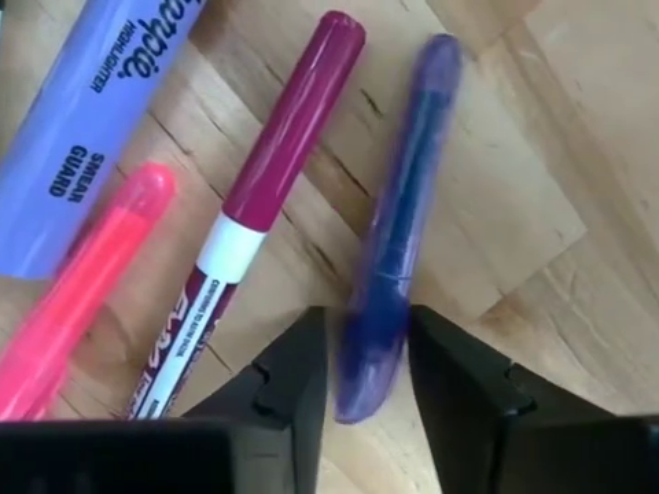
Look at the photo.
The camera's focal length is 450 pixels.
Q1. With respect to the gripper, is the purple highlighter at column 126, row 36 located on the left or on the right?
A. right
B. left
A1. B.

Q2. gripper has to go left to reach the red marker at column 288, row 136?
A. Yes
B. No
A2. A.

